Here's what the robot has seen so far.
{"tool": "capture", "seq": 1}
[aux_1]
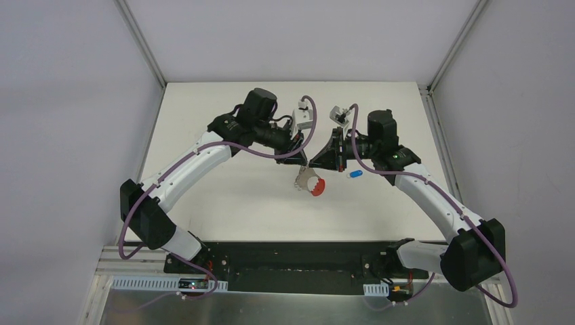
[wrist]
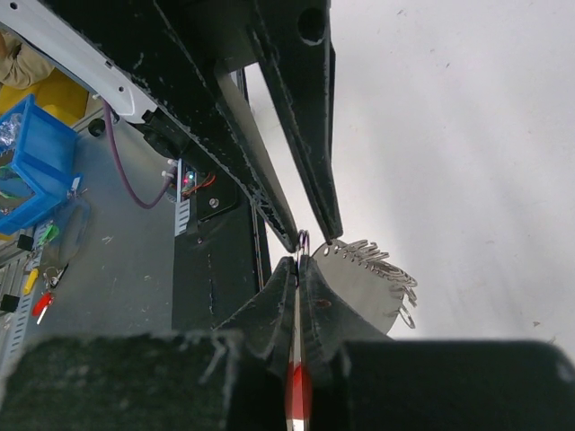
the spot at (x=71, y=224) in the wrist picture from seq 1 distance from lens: 0.739 metres.
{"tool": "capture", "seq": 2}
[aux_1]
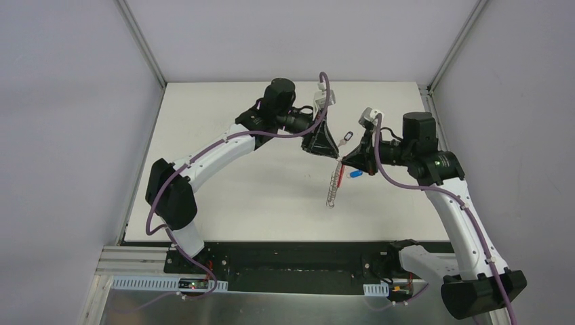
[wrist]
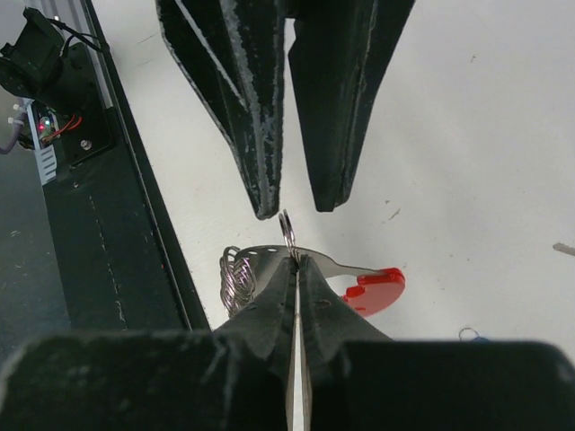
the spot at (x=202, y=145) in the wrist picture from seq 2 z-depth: 0.496 metres.
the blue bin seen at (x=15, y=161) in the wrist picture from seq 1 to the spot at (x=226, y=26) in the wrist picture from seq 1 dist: 0.769 metres.
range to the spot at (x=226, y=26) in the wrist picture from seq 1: 0.098 metres.
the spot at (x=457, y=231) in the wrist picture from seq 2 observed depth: 0.395 metres.
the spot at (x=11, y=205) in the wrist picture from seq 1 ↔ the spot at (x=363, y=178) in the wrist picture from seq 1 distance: 0.702 metres.
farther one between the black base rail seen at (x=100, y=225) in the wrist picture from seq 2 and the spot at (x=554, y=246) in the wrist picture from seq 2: The black base rail seen at (x=100, y=225) in the wrist picture from seq 2.
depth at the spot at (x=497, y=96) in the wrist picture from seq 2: 0.429 metres.
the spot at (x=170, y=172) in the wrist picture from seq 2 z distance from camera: 0.494 metres.
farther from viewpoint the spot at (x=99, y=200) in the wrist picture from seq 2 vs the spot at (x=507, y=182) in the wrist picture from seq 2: The spot at (x=99, y=200) in the wrist picture from seq 2.
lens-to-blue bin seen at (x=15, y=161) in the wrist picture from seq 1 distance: 0.704 metres.
